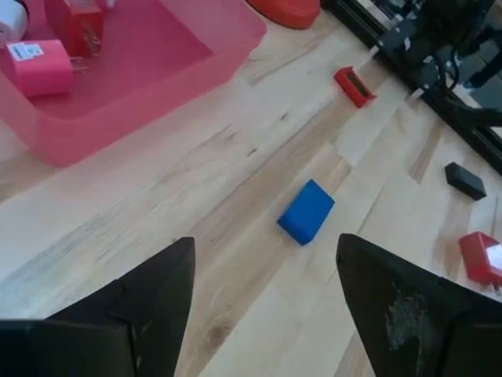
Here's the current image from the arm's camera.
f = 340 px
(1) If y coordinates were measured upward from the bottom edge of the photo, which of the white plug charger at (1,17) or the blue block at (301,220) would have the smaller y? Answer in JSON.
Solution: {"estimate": "the blue block"}
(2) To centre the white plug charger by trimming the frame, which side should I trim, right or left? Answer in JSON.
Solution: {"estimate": "right"}
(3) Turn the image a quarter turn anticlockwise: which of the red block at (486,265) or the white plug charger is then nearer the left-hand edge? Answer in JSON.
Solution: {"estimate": "the white plug charger"}
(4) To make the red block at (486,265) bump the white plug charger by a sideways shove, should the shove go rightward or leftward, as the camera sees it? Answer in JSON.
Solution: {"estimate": "leftward"}
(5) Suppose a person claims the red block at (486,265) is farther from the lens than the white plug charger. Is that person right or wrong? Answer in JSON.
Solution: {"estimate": "right"}
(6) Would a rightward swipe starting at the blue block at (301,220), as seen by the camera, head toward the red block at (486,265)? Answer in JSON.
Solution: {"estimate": "yes"}
